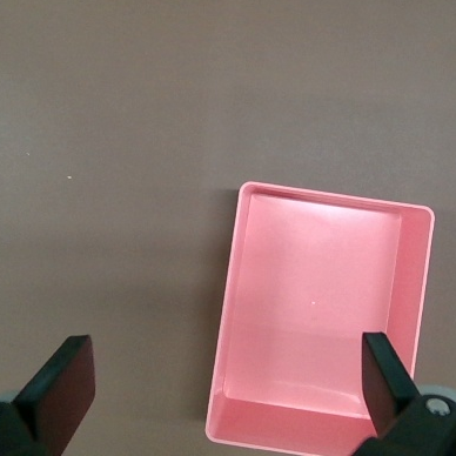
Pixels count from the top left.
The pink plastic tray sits 64.8cm from the camera.
